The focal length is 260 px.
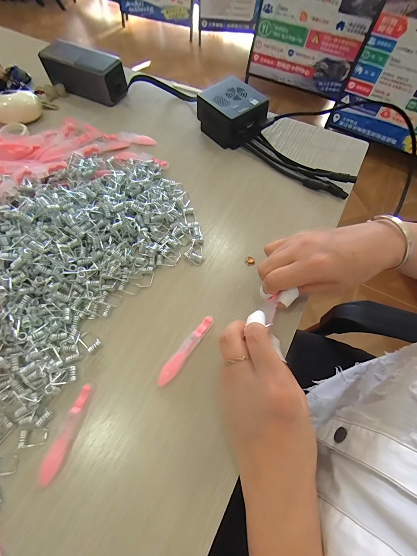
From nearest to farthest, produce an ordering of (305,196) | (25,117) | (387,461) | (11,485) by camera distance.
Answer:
(387,461) < (11,485) < (305,196) < (25,117)

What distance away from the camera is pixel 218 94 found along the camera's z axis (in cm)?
36.7

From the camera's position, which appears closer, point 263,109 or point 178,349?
point 178,349

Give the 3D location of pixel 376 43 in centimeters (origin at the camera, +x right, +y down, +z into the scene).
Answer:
(71.2, -99.6, 111.4)

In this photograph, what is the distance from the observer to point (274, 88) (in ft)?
5.30

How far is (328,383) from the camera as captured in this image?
1.203ft

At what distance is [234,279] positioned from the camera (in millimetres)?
299

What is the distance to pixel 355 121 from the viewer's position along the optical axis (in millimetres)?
1302

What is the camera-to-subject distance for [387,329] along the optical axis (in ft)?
1.28

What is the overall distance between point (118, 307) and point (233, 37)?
2518 mm

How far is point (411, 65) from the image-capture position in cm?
108.5

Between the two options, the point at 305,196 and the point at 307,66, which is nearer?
the point at 305,196

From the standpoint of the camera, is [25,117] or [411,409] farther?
[25,117]

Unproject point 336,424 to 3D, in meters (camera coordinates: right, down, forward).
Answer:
(0.124, 0.141, 0.253)

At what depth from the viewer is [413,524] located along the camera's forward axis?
160 mm

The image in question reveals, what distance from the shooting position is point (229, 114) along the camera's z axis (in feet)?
1.16

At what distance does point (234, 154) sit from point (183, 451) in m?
0.37

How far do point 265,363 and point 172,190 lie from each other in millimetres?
255

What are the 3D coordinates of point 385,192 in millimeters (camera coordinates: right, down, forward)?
(884, -429, 1310)

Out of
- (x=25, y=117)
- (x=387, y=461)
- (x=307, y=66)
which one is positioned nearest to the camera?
(x=387, y=461)

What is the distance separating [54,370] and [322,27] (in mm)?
1872

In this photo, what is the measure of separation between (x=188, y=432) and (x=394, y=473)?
6.18 inches

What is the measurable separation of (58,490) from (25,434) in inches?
2.12
